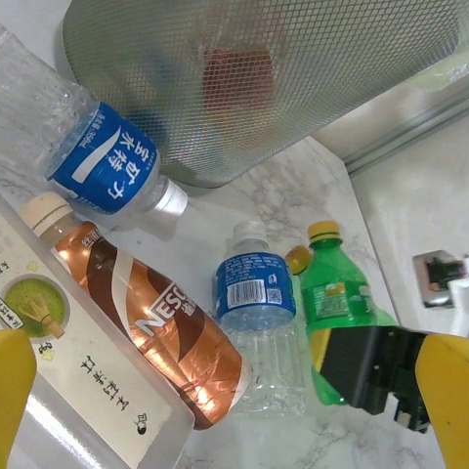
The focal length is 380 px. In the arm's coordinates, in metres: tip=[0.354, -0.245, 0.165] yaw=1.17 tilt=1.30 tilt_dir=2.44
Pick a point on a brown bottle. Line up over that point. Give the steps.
Brown bottle: pixel (154, 322)
Spot straight below the gripper: (42, 411)
Offset right in the picture ≈ 0.047 m
Offset up in the picture ≈ 0.054 m
Picture right, in the arm's axes = (cos(yaw), sin(yaw)) = (cos(1.17), sin(1.17)) = (0.390, 0.921)
Picture up, in the arm's axes = (-sin(yaw), cos(yaw)) = (-0.921, 0.390)
Move = offset right · picture right + offset up · picture up = 0.047 · (0.390, 0.921) + 0.054 · (-0.921, 0.390) = (-0.031, 0.064) m
New position = tip + move = (0.354, -0.245) + (-0.031, 0.064) = (0.323, -0.181) m
Distance to move = √((-0.031)² + 0.064²) = 0.071 m
Lined up to begin with (within 0.02 m)? 0.071 ≥ 0.02, so no
